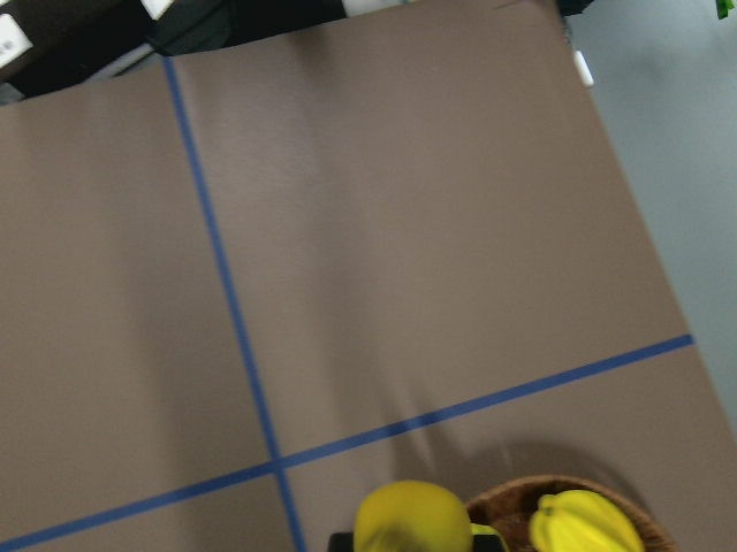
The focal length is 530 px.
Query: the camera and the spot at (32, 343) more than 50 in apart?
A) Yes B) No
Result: B)
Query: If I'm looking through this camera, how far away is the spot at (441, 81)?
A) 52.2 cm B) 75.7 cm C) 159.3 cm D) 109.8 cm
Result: A)
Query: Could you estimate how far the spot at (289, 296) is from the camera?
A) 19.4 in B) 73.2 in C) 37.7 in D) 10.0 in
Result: A)
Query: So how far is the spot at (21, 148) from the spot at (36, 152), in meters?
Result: 0.017 m.
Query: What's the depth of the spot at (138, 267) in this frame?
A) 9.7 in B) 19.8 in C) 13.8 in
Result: B)
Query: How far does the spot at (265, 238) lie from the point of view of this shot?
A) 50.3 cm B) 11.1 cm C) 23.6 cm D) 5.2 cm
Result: A)
